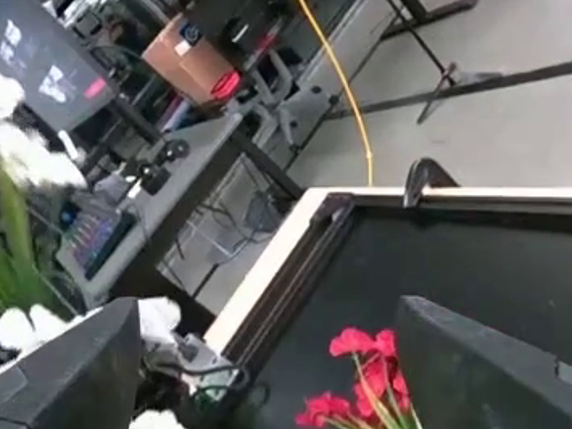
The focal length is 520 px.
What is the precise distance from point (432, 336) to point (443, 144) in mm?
2293

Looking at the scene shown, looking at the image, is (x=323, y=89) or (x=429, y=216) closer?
(x=429, y=216)

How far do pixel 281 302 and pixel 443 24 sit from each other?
2.762 m

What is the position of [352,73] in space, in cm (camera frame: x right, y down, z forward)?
(42.1, -92.3, 351.6)

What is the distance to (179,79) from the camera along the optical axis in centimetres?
237.5

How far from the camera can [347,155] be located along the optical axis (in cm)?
281.8

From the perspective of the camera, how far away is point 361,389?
475mm

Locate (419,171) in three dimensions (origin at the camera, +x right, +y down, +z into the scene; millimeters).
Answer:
(164, -53, 673)

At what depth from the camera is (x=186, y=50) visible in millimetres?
2256

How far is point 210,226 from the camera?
3.399 meters

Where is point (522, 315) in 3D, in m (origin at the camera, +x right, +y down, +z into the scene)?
(0.205, 0.088, 0.476)

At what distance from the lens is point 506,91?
2224 mm

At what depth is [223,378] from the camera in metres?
0.693

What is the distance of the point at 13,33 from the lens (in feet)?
3.223

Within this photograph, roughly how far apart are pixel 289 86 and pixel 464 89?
3.912 feet

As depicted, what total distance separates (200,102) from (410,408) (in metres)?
2.142

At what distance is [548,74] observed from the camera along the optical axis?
210.9 centimetres

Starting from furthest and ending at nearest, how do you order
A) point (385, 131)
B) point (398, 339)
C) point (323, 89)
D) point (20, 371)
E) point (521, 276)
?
point (323, 89)
point (385, 131)
point (521, 276)
point (398, 339)
point (20, 371)

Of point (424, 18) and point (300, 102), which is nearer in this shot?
point (424, 18)

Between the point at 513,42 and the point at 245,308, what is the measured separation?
2.139 meters

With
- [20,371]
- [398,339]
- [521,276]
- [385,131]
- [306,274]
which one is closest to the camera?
[20,371]

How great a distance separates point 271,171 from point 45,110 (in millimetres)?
1598
